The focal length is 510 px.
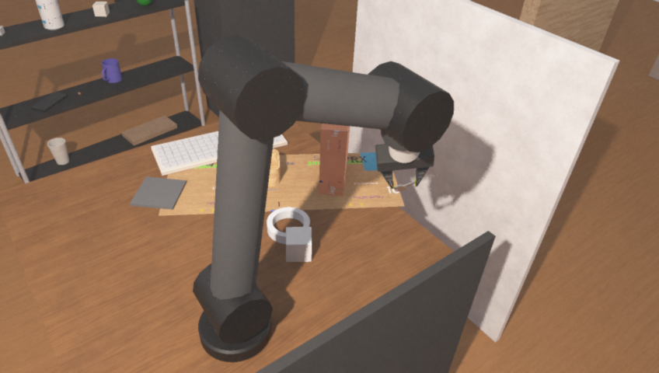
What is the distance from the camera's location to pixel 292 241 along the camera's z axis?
1.101m

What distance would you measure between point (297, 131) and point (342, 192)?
322 millimetres

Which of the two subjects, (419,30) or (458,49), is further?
(419,30)

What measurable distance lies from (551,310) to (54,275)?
159.0 cm

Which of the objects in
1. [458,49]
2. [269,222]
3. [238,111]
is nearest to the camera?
[238,111]

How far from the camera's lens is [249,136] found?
0.664 metres

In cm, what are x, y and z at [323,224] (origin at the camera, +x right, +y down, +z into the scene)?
(-1.4, 9.2, 122.5)

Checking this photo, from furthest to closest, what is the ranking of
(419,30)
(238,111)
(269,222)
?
1. (419,30)
2. (269,222)
3. (238,111)

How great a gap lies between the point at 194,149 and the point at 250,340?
658 millimetres

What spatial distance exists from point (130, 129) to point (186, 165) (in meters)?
1.343

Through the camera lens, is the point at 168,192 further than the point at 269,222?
Yes

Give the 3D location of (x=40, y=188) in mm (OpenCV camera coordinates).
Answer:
(-728, 5, 1285)

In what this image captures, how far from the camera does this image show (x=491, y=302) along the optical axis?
1659 mm

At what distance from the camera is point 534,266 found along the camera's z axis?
199.2cm

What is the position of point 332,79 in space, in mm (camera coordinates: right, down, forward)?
(5, -148, 707)

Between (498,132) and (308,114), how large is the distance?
0.840 meters

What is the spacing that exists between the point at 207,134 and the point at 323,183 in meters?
0.416

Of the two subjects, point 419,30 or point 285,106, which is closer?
point 285,106

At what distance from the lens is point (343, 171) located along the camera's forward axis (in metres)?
1.258

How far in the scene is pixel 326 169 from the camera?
126.0cm

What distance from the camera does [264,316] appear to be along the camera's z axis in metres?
0.911

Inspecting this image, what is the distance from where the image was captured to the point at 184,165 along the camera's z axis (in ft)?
4.466

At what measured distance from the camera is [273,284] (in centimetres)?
107.9
